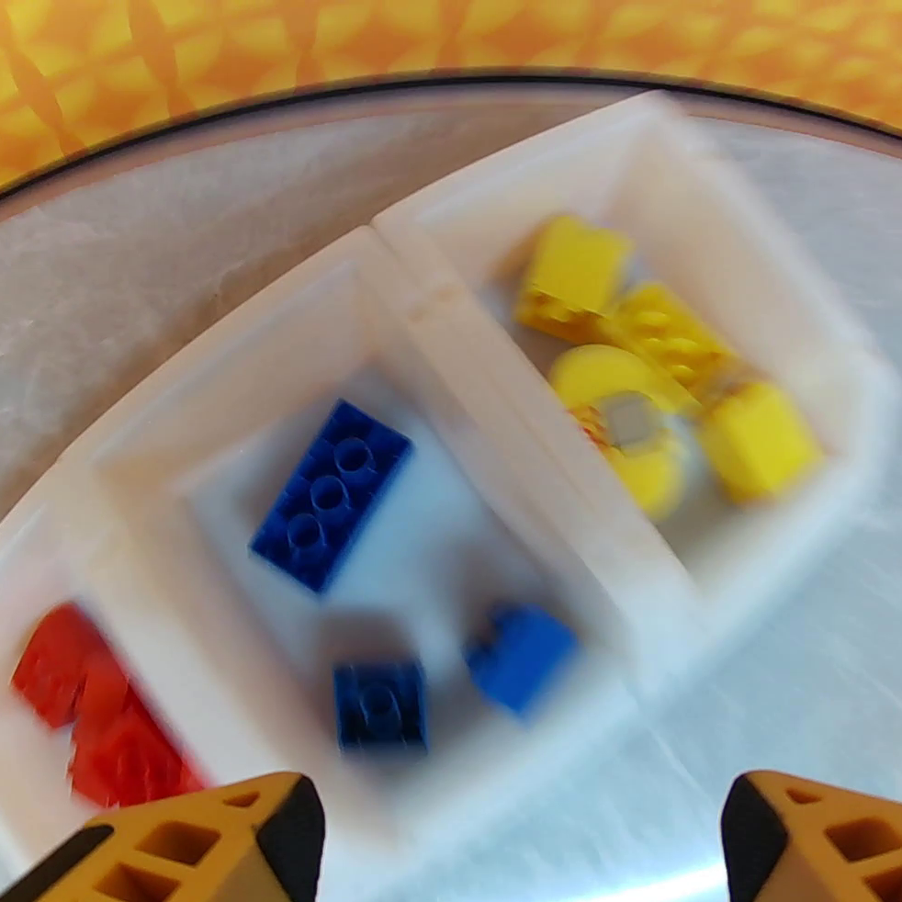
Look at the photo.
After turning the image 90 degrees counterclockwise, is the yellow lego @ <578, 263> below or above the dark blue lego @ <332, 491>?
above

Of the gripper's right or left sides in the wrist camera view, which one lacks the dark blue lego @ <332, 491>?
right

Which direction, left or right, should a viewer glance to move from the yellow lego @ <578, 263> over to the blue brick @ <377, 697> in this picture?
left

